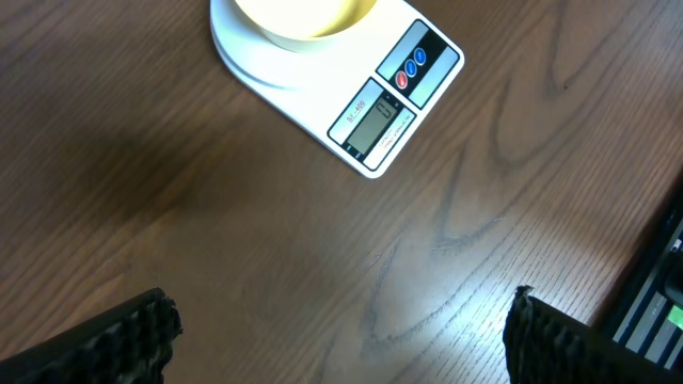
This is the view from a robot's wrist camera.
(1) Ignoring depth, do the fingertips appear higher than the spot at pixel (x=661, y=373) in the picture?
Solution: yes
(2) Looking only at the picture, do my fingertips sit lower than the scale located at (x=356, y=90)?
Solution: yes
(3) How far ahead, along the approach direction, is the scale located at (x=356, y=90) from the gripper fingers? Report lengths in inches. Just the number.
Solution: 9.6
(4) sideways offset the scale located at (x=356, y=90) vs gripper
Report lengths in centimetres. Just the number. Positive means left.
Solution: -1.1
